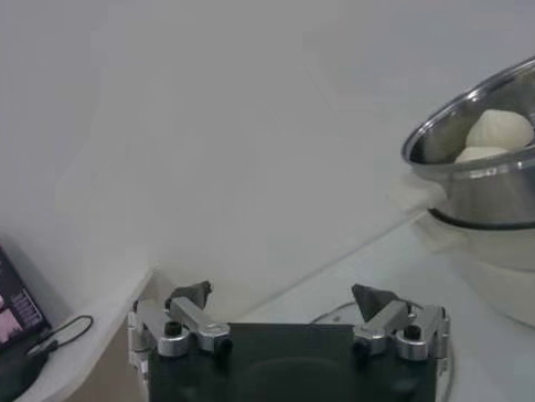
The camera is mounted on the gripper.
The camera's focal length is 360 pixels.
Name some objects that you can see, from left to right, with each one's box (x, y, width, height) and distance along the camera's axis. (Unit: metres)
1. white steamed bun: [456, 147, 53, 16], 0.426 m
2. white steamed bun: [467, 109, 67, 42], 0.443 m

